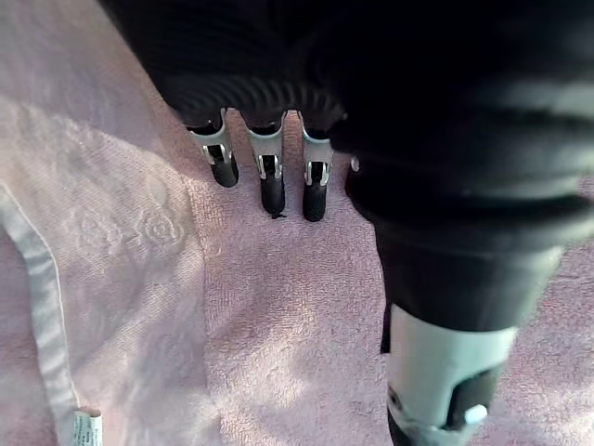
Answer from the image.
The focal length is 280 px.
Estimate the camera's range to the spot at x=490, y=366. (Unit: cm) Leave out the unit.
6.4
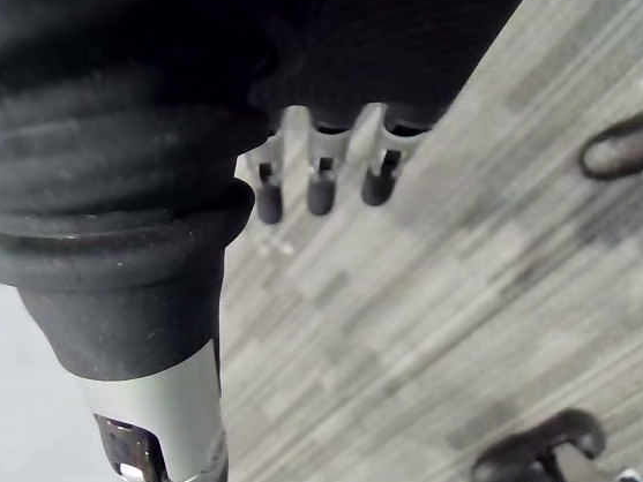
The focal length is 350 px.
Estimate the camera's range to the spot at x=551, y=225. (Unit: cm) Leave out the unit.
50.0
